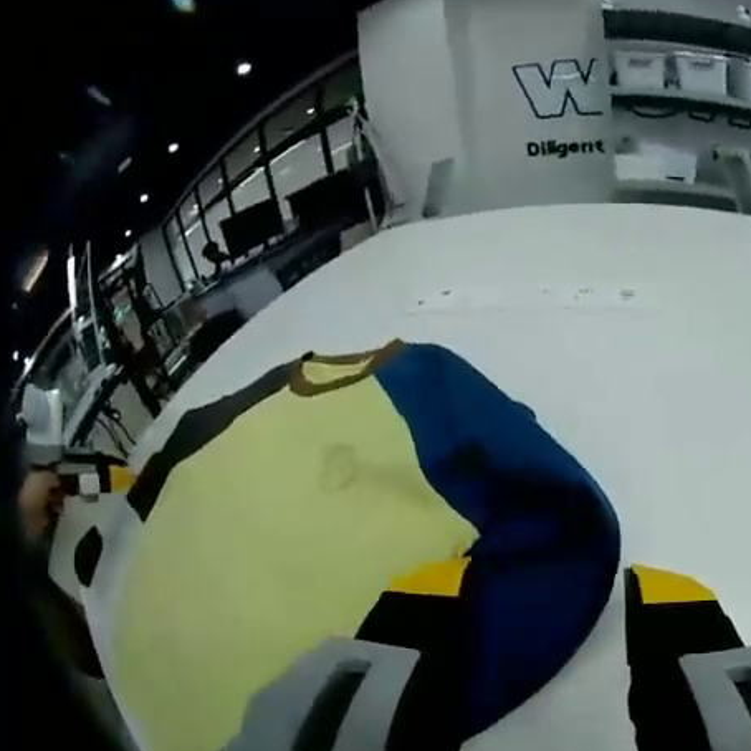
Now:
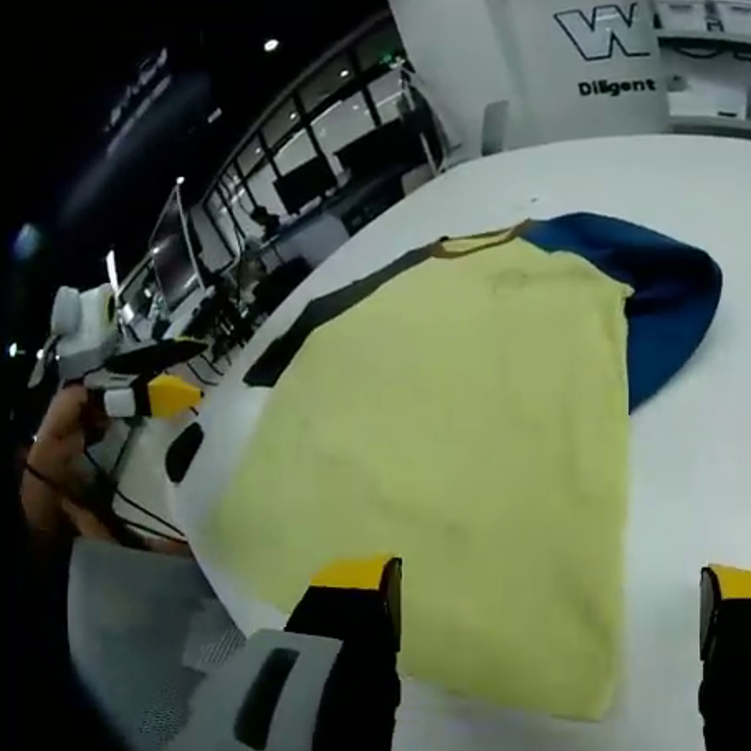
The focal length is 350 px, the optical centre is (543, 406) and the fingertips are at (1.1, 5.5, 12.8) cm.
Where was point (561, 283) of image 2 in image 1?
[387, 495]
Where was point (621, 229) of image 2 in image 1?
[480, 402]
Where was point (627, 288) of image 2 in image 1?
[470, 530]
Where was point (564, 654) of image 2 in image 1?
out of view
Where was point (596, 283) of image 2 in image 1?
[427, 511]
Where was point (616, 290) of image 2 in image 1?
[450, 533]
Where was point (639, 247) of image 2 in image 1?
[491, 453]
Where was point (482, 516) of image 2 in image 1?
out of view
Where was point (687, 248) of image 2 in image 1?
[556, 471]
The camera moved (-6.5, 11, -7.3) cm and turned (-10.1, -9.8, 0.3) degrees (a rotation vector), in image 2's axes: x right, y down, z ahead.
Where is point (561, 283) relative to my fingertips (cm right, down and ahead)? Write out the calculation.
In image 1: (387, 495)
Lens distortion: large, but it mostly cancels out here
With the camera's turn undone = (387, 495) rotated by (10.1, 9.8, -0.3) degrees = (458, 429)
Shift in y = 429 − 283 = 146 px
Pixels from centre = 429 − 406 = 23 px
Depth = (focal length × move down − pixels from centre × move ahead) / shift = (350 × 11 − 23 × (-7.3)) / 146 = (3850 − (-167.9)) / 146 = 4017.9 / 146 = 27.5 cm
Right of the camera ≈ 1.5 cm
Down from the camera ≈ -10.1 cm
Offset = (right, down, depth) − fingertips = (1.5, -10.1, 27.5) − (1.1, 5.5, 12.8) = (0.4, -15.6, 14.7) cm
Between the fingers? no
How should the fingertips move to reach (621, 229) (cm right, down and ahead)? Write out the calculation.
In image 1: (480, 402)
Lens distortion: too large to triangulate
Depth ≈ 25.2 cm
Right of the camera ≈ 6.3 cm
Down from the camera ≈ -14.4 cm
Offset = (right, down, depth) − fingertips = (6.3, -14.4, 25.2) − (1.1, 5.5, 12.8) = (5.2, -19.9, 12.4) cm
Between the fingers? no
